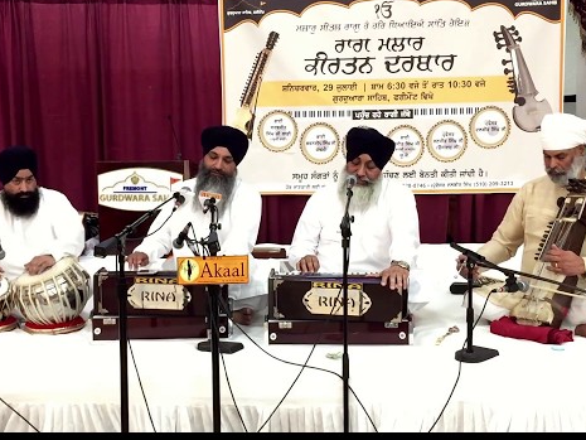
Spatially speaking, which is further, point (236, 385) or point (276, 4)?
point (276, 4)

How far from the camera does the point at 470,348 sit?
10.1ft

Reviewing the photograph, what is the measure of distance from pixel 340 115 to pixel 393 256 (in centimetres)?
208

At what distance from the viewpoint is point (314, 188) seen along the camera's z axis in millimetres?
5644

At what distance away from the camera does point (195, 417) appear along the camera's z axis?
2.86 metres

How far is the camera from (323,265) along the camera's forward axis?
3981mm

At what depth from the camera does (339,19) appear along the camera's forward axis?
541 cm

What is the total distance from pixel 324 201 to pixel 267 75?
1798 mm

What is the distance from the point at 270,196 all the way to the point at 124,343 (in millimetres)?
3536

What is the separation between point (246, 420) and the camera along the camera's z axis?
2848 millimetres

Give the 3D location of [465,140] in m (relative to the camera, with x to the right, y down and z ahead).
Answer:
(1.29, -0.59, 5.49)

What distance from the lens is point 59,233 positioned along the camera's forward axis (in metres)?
3.98

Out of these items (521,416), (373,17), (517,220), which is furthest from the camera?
(373,17)

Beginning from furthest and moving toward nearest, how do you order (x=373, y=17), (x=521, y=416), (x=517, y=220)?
(x=373, y=17) → (x=517, y=220) → (x=521, y=416)

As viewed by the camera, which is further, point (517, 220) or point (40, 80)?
point (40, 80)

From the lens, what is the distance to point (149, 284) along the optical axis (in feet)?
11.0

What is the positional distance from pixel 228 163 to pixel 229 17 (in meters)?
1.95

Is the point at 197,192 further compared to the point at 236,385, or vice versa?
the point at 197,192

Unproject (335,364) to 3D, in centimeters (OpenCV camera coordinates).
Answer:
(18, 59, 302)

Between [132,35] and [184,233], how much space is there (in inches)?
135

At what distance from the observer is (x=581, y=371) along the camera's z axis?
2.91m

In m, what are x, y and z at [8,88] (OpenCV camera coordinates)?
(-2.29, -1.05, 5.85)

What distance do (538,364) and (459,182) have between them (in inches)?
107
